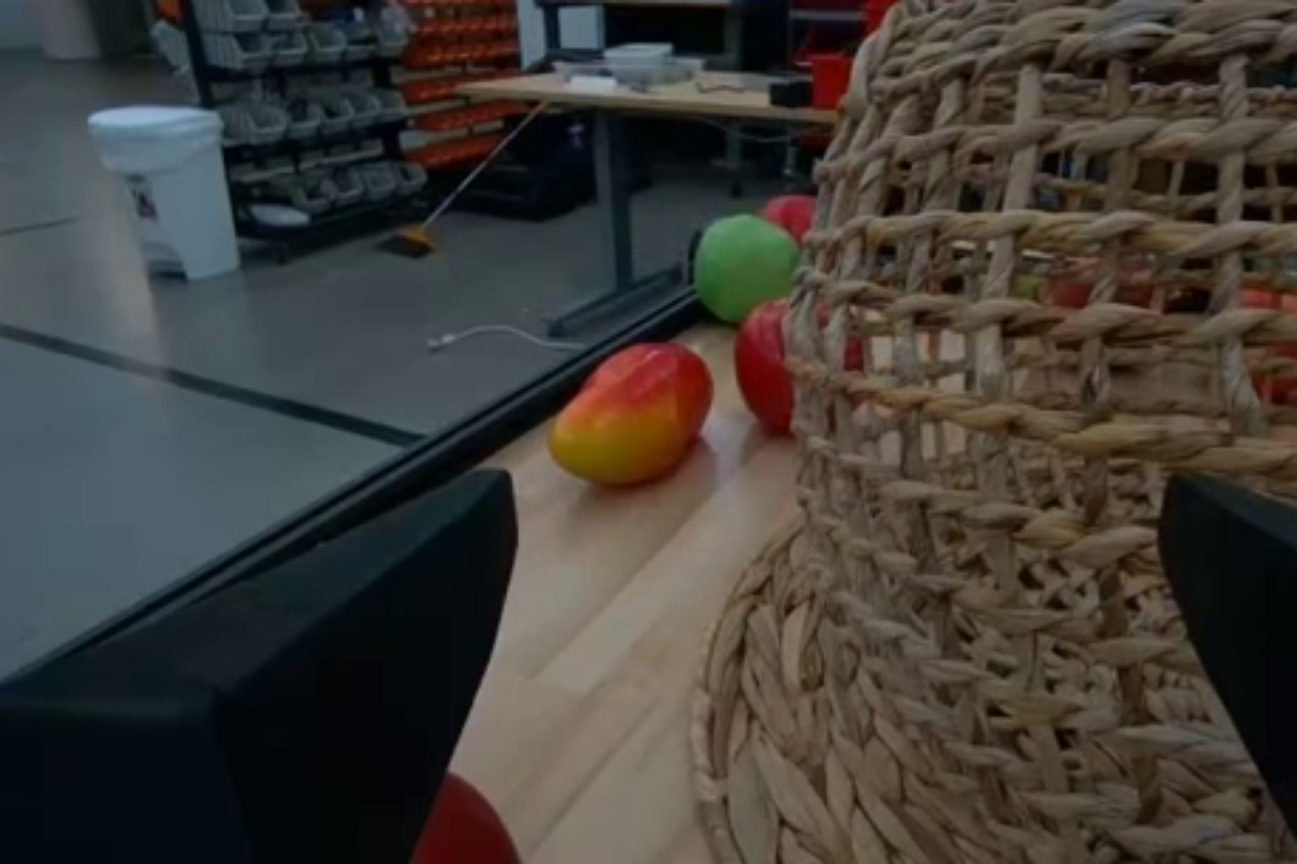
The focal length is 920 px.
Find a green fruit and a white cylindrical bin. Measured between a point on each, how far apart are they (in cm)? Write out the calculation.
Green fruit: at (746, 259), depth ≈ 63.1 cm
White cylindrical bin: at (160, 140), depth ≈ 288.5 cm
Offset across the image ≈ 203.5 cm
Depth offset = 288.5 - 63.1 = 225.4 cm
Distance = √(offset across the image² + depth offset²) = √(203.5² + 225.4²) = 303.7 cm
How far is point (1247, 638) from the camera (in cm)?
9.1
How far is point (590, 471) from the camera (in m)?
0.446
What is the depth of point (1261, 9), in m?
0.148
